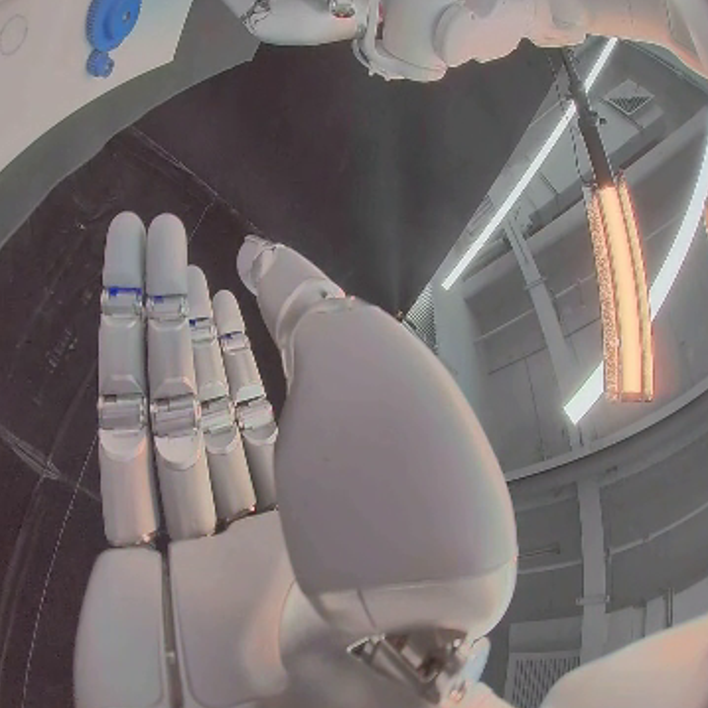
In camera coordinates, pixel (391, 99) has a depth of 832 millimeters.
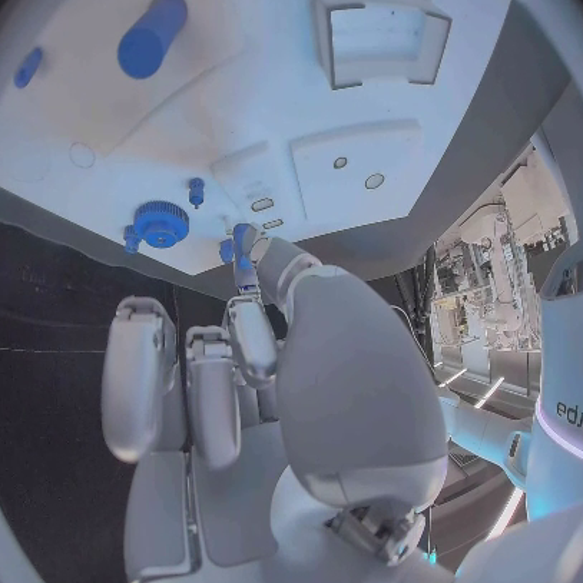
In camera coordinates, pixel (444, 281) has a depth of 2611 millimeters.
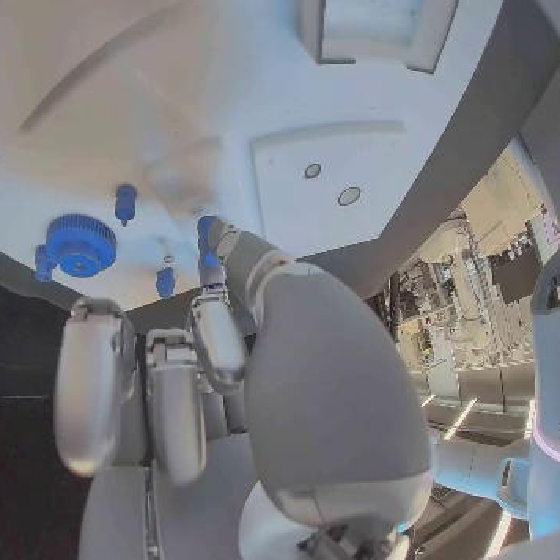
In camera coordinates, pixel (434, 408) has a depth of 3000 millimeters.
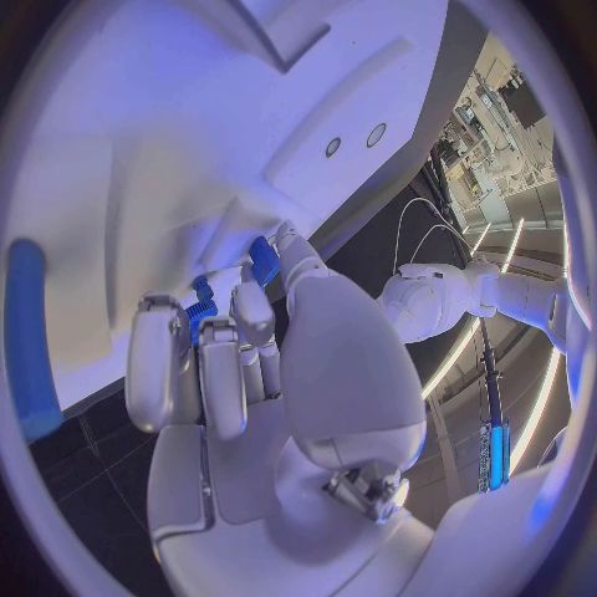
In camera coordinates, pixel (208, 235) has a depth of 97 millimeters.
